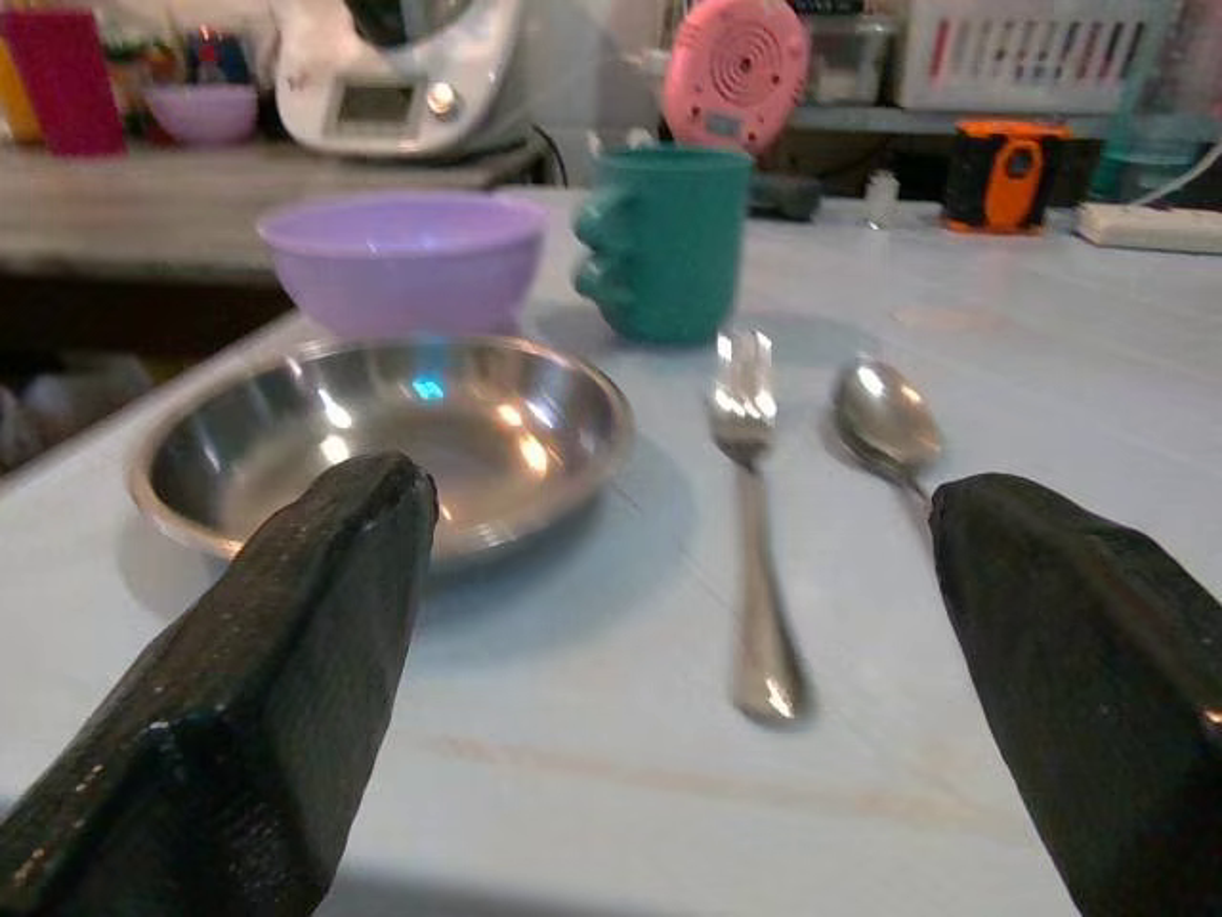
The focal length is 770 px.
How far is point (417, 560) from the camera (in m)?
0.094
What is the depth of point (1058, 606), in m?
0.074
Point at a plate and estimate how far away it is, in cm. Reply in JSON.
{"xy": [516, 425], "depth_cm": 29.9}
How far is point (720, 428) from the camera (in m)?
0.306
